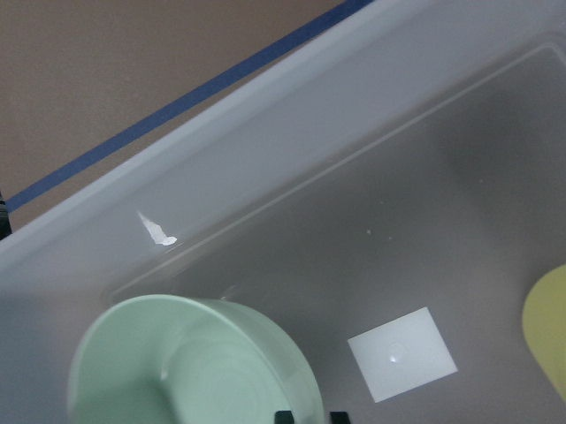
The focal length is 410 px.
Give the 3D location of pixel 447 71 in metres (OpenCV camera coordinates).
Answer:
(0.083, -0.073, 0.209)

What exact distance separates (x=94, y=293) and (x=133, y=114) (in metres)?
0.12

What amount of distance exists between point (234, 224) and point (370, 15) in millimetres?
142

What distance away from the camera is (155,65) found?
267 millimetres

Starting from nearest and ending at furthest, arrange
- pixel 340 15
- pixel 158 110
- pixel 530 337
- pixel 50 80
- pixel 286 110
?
pixel 286 110 → pixel 530 337 → pixel 340 15 → pixel 158 110 → pixel 50 80

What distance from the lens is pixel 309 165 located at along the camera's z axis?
0.23m

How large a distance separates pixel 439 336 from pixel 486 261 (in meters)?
0.04

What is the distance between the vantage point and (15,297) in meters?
0.21

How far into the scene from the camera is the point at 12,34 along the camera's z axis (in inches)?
11.81

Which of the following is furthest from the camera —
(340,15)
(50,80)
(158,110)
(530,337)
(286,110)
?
(50,80)

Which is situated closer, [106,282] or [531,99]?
[531,99]

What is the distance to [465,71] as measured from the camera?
0.21 m

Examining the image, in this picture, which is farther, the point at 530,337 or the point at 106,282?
the point at 106,282

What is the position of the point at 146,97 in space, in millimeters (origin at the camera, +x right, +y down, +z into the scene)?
(-89, -76, 267)

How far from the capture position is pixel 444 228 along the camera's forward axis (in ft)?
0.70

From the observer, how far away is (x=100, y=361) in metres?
0.19

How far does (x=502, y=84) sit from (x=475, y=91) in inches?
0.53

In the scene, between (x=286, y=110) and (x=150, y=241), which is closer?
(x=286, y=110)

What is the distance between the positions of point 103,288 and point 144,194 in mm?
110

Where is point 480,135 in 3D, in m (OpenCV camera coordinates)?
(0.102, -0.041, 0.213)

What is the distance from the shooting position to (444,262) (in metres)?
0.21

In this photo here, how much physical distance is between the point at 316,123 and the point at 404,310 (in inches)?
4.22

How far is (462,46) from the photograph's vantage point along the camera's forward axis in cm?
19.4
